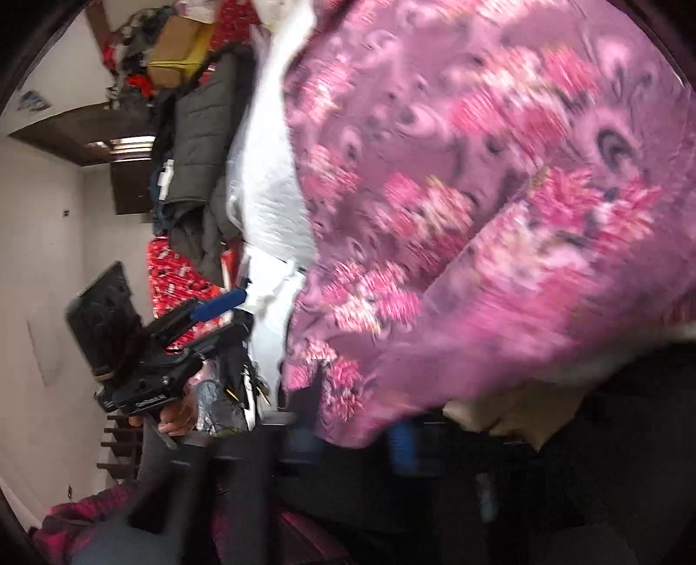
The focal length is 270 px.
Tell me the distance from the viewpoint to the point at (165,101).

57.3cm

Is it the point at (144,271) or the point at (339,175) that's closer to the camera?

the point at (339,175)

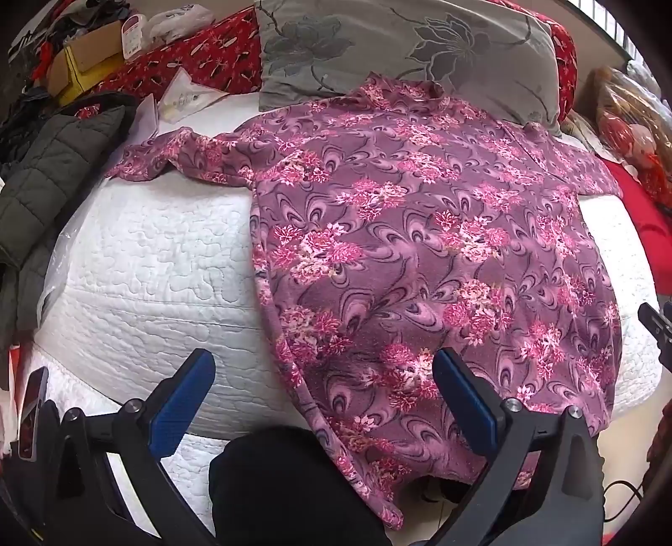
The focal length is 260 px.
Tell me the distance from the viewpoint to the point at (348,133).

28.8cm

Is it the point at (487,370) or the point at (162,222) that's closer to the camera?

the point at (487,370)

